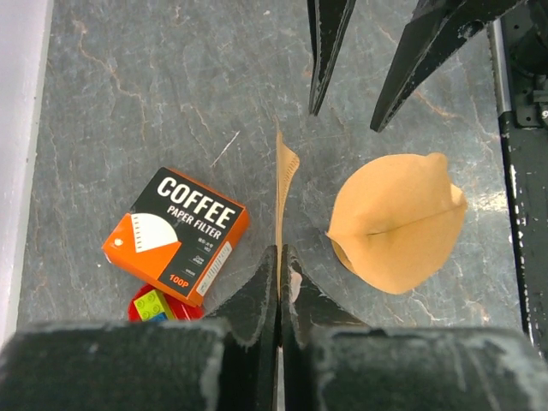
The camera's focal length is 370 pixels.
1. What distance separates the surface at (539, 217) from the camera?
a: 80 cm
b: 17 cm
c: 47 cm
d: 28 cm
c
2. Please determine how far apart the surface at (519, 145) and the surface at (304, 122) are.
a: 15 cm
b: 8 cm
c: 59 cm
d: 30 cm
d
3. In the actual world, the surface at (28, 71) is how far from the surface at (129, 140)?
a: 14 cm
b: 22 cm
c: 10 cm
b
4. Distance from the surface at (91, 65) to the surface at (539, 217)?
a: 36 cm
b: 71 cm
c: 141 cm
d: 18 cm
b
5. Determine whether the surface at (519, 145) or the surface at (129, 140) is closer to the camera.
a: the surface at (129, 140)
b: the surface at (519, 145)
b
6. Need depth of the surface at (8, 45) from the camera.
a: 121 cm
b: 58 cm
b
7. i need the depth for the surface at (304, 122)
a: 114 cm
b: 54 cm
b
